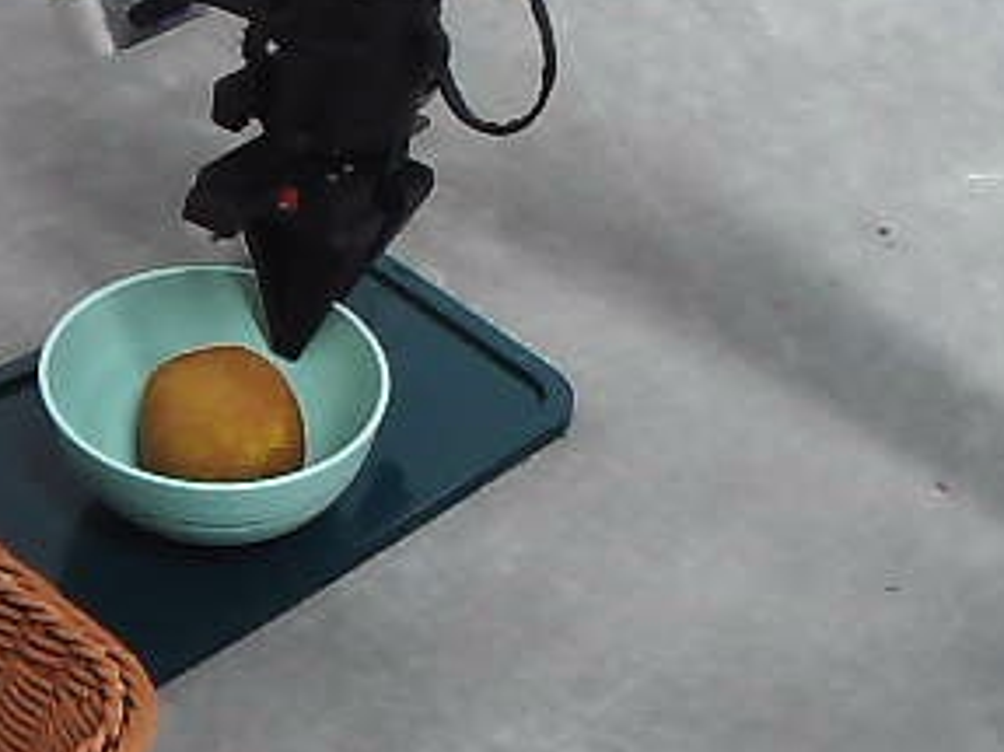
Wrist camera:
Of two statements, 'the bowl located at (x=99, y=410) is left of the centre' and 'the bowl located at (x=99, y=410) is right of the centre', which is true, the second or the first?
the first
Is it a mistake to think the bowl located at (x=99, y=410) is smaller in real life than the fruit located at (x=218, y=417)?
yes
